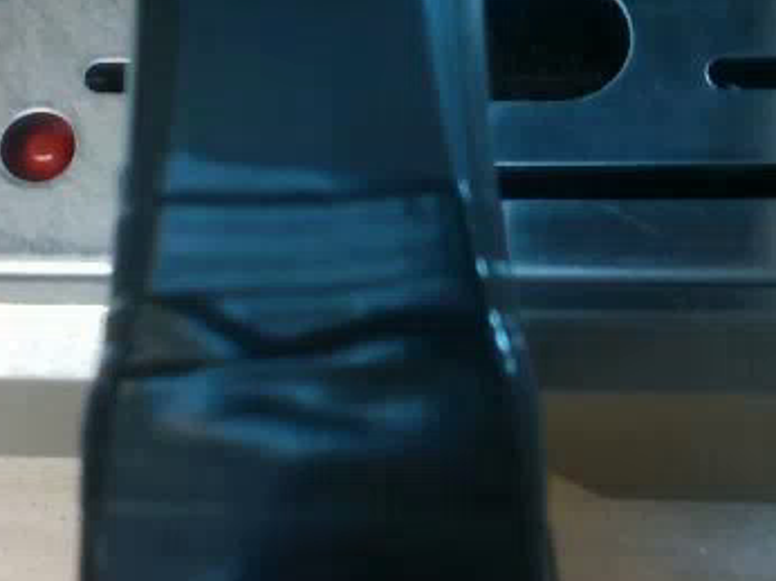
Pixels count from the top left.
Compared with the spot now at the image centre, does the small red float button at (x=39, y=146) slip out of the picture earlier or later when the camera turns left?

later

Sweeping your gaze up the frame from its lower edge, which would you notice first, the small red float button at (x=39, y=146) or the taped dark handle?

the taped dark handle

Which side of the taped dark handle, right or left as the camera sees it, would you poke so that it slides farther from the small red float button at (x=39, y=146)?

left

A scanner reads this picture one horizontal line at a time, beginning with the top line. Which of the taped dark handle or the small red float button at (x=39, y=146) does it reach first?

the small red float button

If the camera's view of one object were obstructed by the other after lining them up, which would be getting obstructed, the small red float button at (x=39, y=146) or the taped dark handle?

the small red float button

